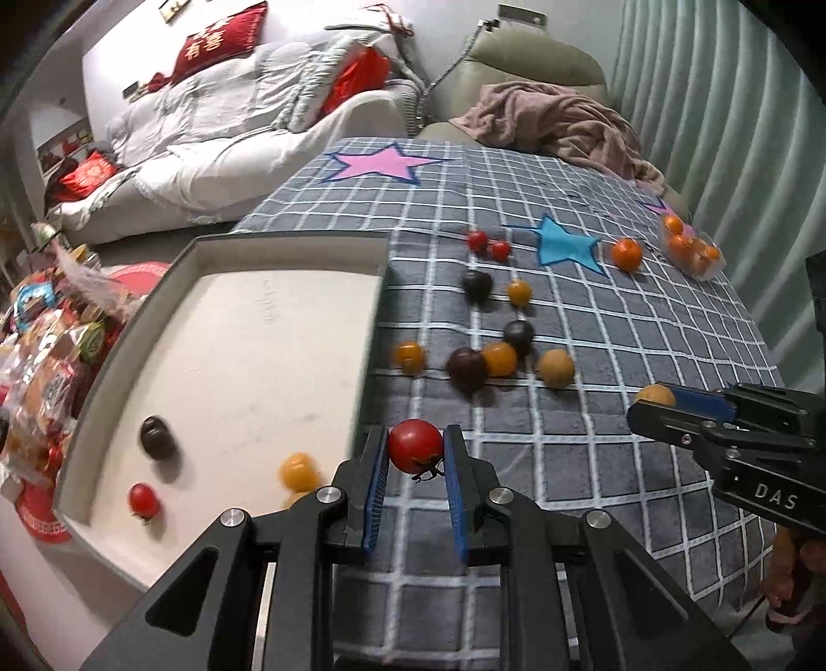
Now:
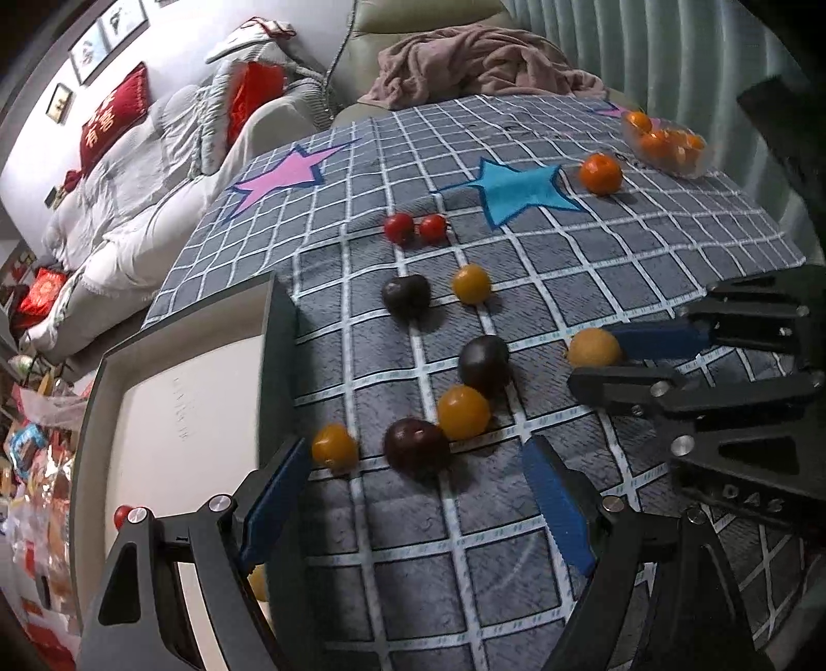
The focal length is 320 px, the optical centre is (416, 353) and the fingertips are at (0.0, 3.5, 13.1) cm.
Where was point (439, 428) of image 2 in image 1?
[485, 362]
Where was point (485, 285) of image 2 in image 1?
[528, 297]
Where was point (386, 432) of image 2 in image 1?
[451, 354]
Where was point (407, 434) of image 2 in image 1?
[468, 355]
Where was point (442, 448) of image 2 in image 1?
[482, 377]
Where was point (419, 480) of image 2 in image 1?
[462, 391]
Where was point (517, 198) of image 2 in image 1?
[561, 252]
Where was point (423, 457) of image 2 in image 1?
[471, 377]
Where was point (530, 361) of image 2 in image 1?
[543, 349]
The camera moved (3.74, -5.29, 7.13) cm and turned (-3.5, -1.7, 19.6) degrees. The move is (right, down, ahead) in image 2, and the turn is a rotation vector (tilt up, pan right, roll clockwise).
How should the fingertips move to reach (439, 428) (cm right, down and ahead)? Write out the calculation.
In image 1: (485, 362)
Lens distortion: small
With the camera's turn undone = (485, 362) rotated by (3.5, 1.7, -19.6) degrees = (491, 317)
Parallax in y = 317 - 428 = -111 px
Pixels from centre = 317 - 353 = -36 px
Depth = (focal length * move down - pixels from centre * move ahead) / parallax = (320 * (-5.29) - (-36) * 7.13) / (-111) = (-1692.8 - (-256.68)) / (-111) = -1436.12 / (-111) = 12.9 cm
Right of the camera = (x - centre x) * depth / focal length = (439 - 416) * 12.9 / 320 = 0.9 cm
Down from the camera = (y - centre y) * depth / focal length = (428 - 353) * 12.9 / 320 = 3.0 cm
From the fingertips = (right, down, depth) - fingertips = (0.9, 3.0, 12.9) - (0.0, 3.5, 13.1) = (0.9, -0.5, -0.2) cm
Between the fingers? yes
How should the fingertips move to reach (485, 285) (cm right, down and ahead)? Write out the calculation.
In image 1: (528, 297)
Lens distortion: too large to triangulate
Depth by eye: about 16.6 cm
Right of the camera = (x - centre x) * depth / focal length = (485 - 416) * 16.6 / 320 = 3.6 cm
Down from the camera = (y - centre y) * depth / focal length = (285 - 353) * 16.6 / 320 = -3.5 cm
From the fingertips = (right, down, depth) - fingertips = (3.6, -3.5, 16.6) - (0.0, 3.5, 13.1) = (3.6, -7.0, 3.5) cm
Between the fingers? no
